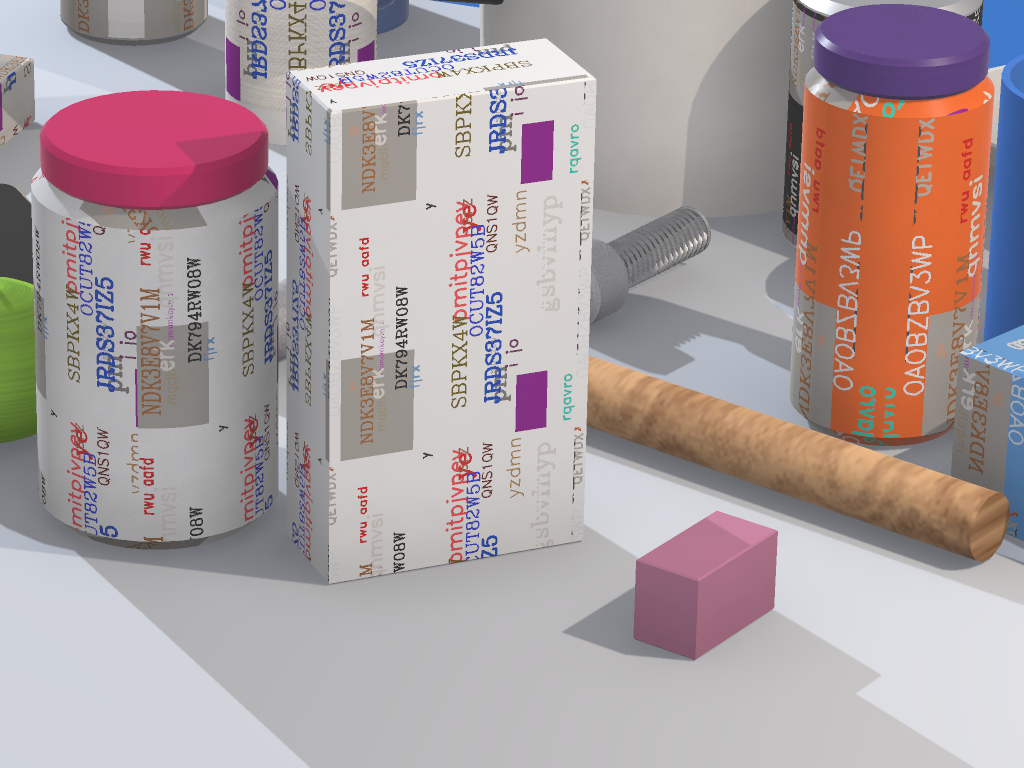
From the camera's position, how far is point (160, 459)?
5.040ft

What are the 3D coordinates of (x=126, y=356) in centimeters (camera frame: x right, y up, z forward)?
(-12.9, 0.9, 152.1)

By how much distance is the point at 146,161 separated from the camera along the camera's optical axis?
1504 mm

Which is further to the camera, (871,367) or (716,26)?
(716,26)

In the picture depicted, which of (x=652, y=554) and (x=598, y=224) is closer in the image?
(x=652, y=554)

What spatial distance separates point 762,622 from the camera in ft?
4.975

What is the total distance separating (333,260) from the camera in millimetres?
1486

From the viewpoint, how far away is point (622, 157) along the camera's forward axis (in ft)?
6.016

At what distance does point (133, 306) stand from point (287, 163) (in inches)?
2.76

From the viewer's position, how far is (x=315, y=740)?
143.6 cm

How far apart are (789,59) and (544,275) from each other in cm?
33.2

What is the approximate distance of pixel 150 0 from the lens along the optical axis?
2.001m

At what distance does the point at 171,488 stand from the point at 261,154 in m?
0.118

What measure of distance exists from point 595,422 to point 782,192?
0.792ft

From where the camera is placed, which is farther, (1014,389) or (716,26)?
(716,26)

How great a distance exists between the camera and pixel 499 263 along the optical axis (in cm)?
151.1

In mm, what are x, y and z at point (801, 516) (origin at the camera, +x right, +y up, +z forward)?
(101, -46, 1591)

